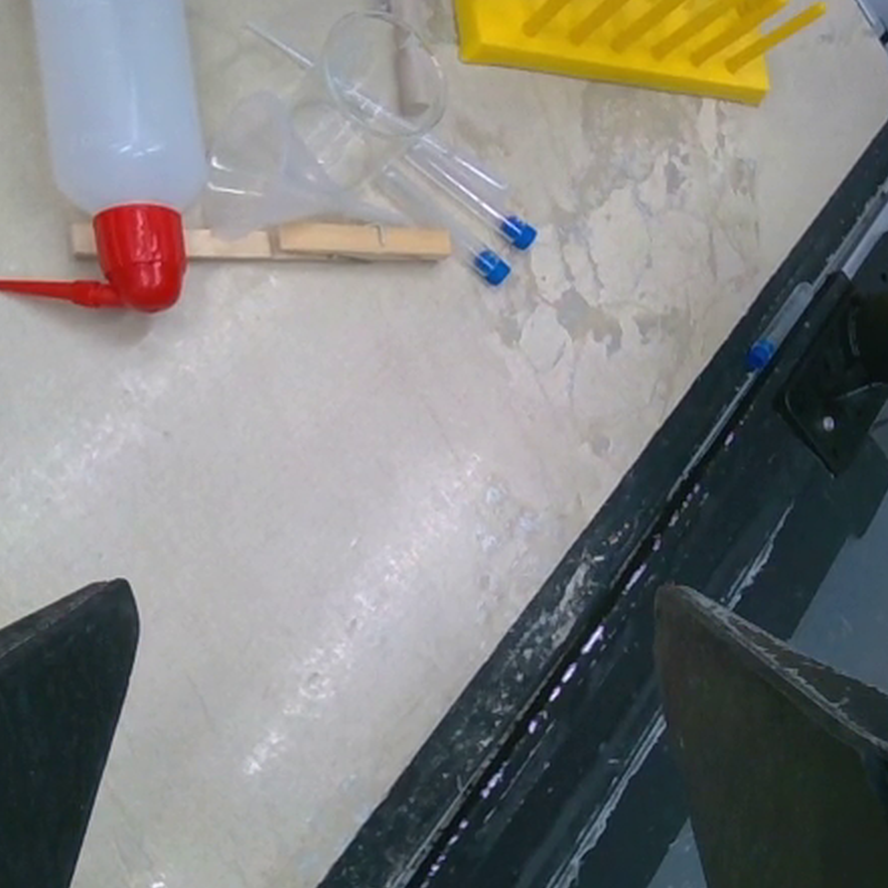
Along the gripper's pointing direction, the squeeze bottle lies ahead of the fingertips by 22.0cm.
To center on the squeeze bottle, the arm must translate left.
Distance from the claw tips to the wooden stick at column 307, row 240 is estimated at 28.2cm.
